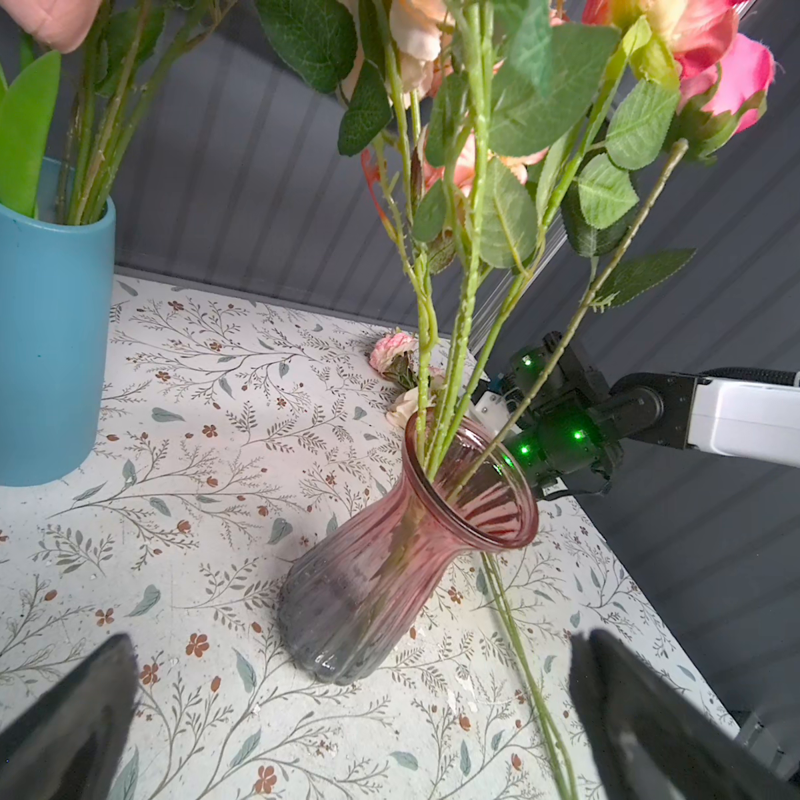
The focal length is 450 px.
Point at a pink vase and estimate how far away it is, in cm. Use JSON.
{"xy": [363, 581], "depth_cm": 30.7}
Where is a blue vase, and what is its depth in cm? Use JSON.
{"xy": [30, 271], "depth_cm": 24.1}
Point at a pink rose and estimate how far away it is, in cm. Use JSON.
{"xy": [745, 65], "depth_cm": 24.6}
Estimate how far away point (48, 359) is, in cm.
27.9
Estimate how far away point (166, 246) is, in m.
0.62
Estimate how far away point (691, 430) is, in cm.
36.6
